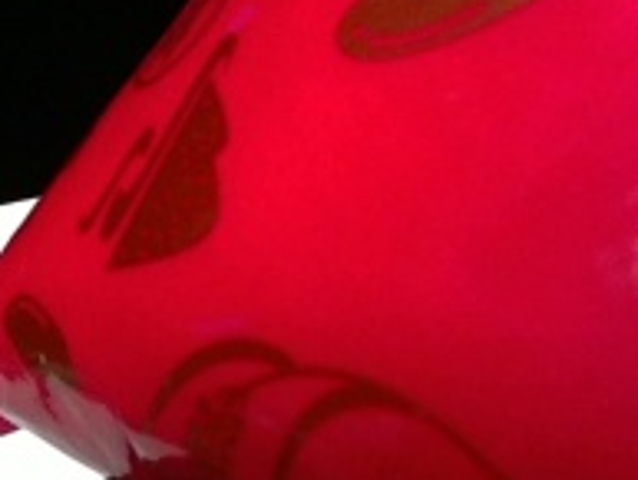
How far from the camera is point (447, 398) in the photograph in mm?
53

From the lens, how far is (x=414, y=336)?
5.4 centimetres

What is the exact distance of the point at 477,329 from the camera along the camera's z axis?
53mm

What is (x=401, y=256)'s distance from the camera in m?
0.055

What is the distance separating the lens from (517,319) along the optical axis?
0.052 metres

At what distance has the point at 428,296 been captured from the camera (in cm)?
5.4

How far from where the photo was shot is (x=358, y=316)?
0.184 feet

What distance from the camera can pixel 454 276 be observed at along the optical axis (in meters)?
0.054

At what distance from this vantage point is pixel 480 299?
0.174 ft
